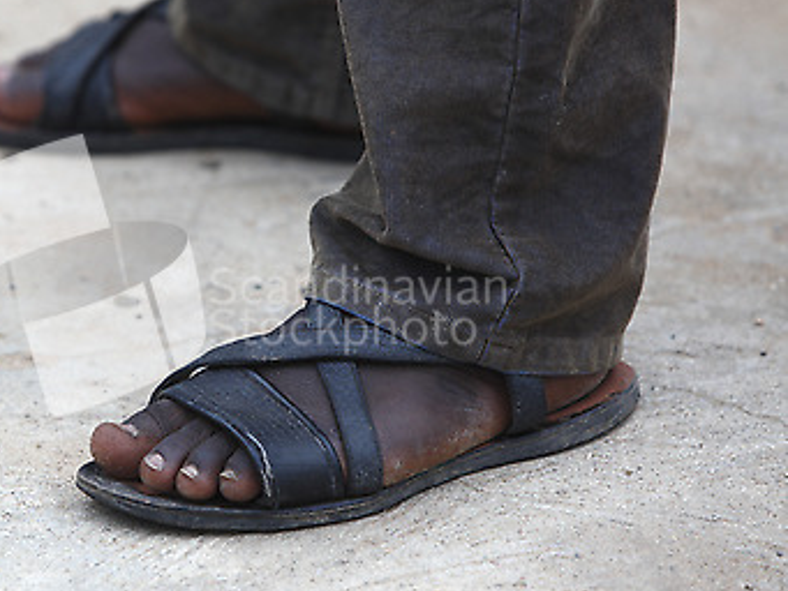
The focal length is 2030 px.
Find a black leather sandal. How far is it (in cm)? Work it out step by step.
Location: (313, 453)
Endpoints: (82, 467), (636, 398)
Span in pixels = sqrt((636 - 82)**2 + (467 - 398)**2) = 558 px
Real span ~ 27.0 cm
Depth = focal length * real span / span in pixels = 2030 * 27.0 / 558 = 98.2 cm
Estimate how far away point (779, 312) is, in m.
1.174
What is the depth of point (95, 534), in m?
0.965
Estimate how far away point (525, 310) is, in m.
0.977
